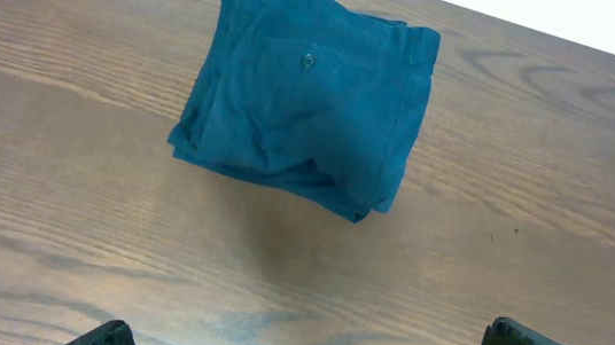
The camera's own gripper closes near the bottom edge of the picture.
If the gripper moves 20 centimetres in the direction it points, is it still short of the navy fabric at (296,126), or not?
Yes.
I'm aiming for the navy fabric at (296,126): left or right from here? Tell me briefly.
Should be left.
